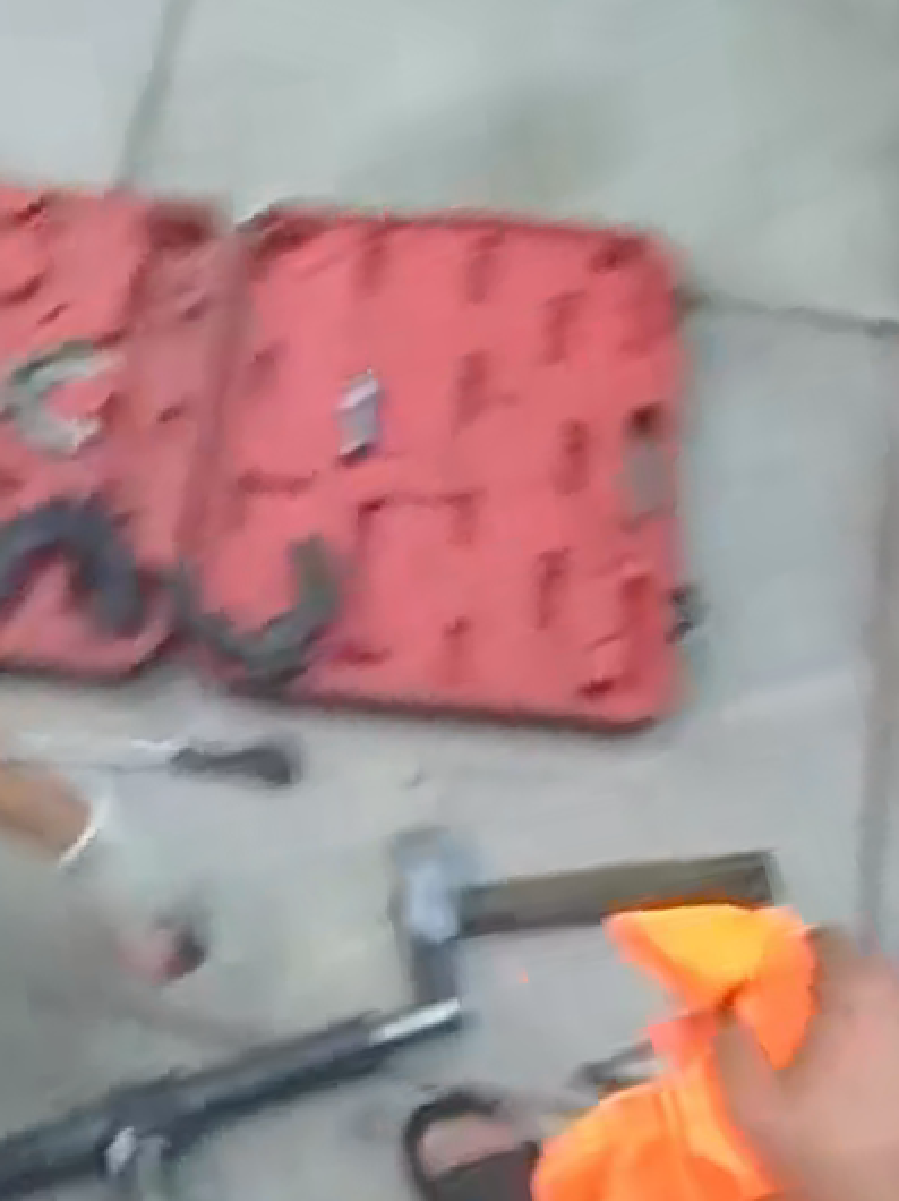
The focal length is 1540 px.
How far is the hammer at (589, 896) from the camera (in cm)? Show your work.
Edges: (401, 941), (771, 856)
Real span parallel to the image plane ≈ 32.1 cm
Span in the image = √((771 − 401)² + (941 − 856)²) = 380 px
Distance from the camera = focal length × real span ÷ span in the image = 1540 × 32.1 ÷ 380 = 130.1 cm
